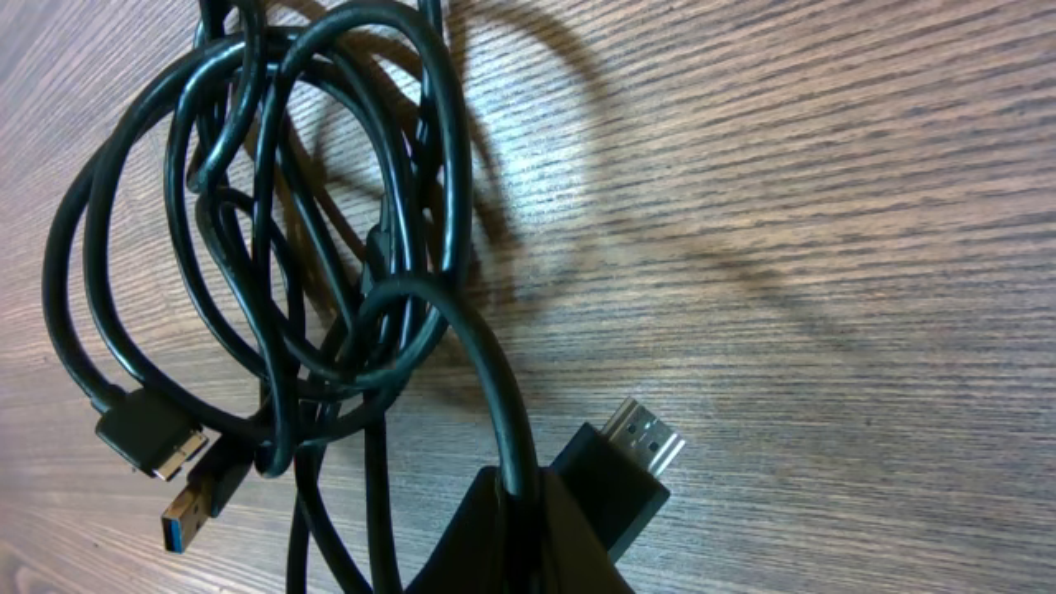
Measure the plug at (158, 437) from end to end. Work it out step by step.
Actual size ≈ 2.3 cm
Endpoints: (117, 404), (185, 460)
Apparent size = sqrt((185 - 117)^2 + (460 - 404)^2) = 88 px
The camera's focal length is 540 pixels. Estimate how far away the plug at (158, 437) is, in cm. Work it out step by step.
Depth = focal length * actual size / apparent size = 540 * 2.3 / 88 = 14.1 cm
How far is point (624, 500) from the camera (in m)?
0.096
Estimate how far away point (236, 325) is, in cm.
21.7
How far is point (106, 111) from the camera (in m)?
0.219
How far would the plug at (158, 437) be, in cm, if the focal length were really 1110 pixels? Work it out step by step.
Depth = focal length * actual size / apparent size = 1110 * 2.3 / 88 = 29.0 cm
